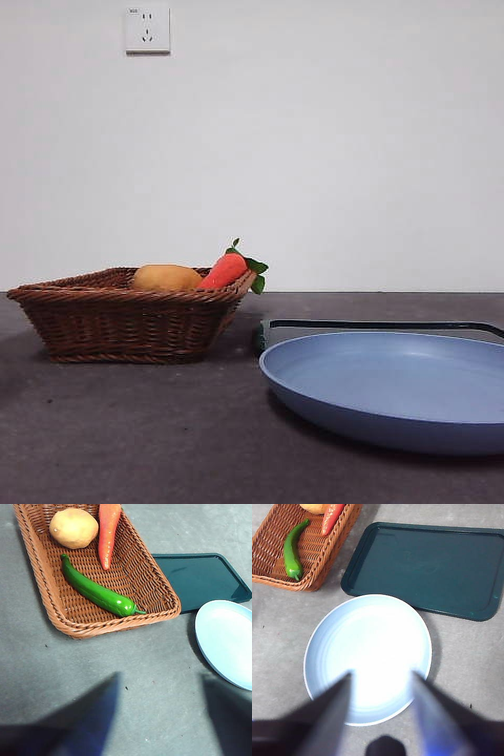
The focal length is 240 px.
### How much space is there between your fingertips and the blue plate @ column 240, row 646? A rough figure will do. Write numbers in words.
Fifteen inches.

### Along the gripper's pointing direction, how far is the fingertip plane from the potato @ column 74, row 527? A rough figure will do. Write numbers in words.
Thirteen inches.

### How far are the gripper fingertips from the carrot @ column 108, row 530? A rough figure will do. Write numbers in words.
Sixteen inches.

